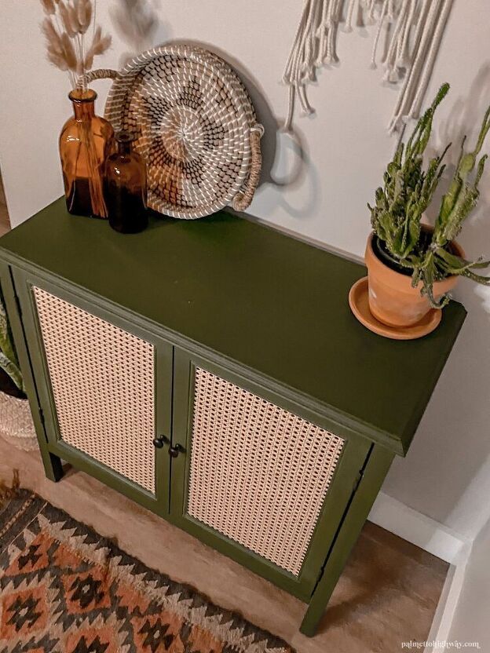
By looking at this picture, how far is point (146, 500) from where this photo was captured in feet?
4.88

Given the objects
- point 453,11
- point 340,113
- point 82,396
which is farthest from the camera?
point 82,396

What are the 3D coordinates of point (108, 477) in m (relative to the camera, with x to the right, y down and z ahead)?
(-0.35, 0.39, 1.53)

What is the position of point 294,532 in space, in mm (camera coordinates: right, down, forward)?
(106, 438, 1247)

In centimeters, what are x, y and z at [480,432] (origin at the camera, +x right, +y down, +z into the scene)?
(54, 25, 135)

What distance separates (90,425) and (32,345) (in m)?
0.24

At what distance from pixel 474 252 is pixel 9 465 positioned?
1.40 m

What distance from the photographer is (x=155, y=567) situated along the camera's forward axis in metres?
1.55

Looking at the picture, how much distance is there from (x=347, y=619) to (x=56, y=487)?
880 mm

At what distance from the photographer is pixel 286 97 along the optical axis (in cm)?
112

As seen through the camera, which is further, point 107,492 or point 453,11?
point 107,492

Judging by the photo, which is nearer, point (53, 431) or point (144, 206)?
point (144, 206)

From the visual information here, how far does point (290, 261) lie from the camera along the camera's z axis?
123 centimetres

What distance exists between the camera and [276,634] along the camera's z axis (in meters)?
1.47

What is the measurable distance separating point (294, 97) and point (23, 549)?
51.4 inches

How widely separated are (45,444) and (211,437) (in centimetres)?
62

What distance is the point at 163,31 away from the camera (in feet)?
3.83

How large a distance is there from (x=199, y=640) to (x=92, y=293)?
2.99ft

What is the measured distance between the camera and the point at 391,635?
4.91 ft

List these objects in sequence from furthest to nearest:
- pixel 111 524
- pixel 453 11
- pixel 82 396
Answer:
pixel 111 524, pixel 82 396, pixel 453 11

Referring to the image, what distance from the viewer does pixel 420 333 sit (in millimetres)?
1072

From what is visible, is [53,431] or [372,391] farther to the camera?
[53,431]

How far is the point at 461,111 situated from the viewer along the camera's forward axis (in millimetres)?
985
